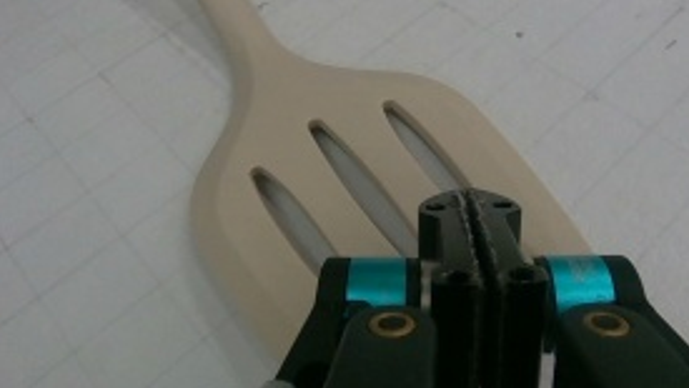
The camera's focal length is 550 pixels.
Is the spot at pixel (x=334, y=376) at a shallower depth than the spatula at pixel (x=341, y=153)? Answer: yes
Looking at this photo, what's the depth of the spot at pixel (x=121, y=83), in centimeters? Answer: 18.0
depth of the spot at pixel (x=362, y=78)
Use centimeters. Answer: 16.4
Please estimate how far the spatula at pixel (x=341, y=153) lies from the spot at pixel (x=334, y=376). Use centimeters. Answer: 9.6
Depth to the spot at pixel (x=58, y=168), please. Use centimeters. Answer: 16.4
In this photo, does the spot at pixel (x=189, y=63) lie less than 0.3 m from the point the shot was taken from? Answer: yes
